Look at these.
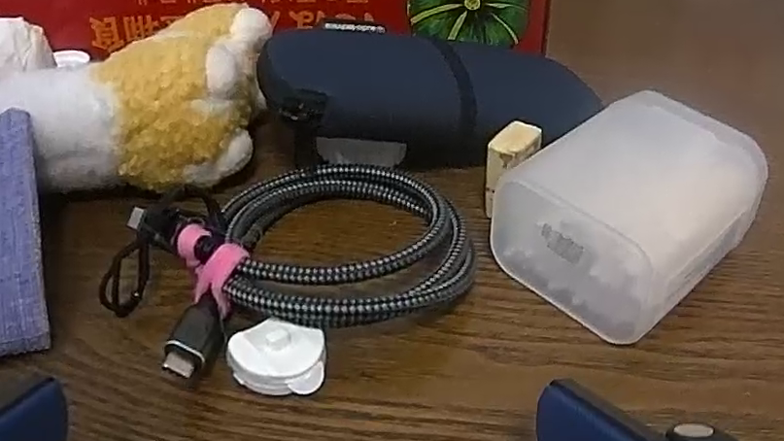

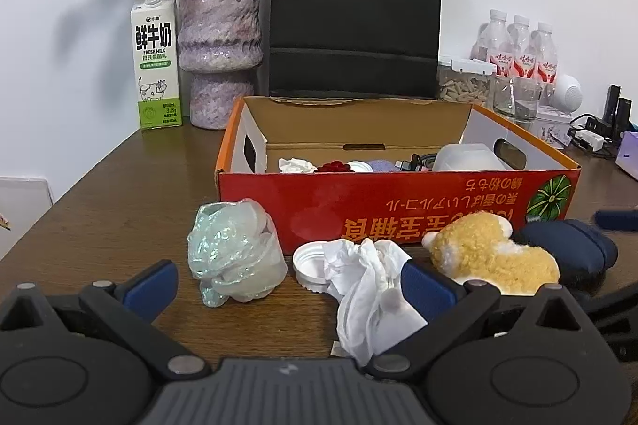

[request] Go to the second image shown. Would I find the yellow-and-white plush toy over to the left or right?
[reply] Right
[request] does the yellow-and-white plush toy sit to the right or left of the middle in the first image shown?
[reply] Left
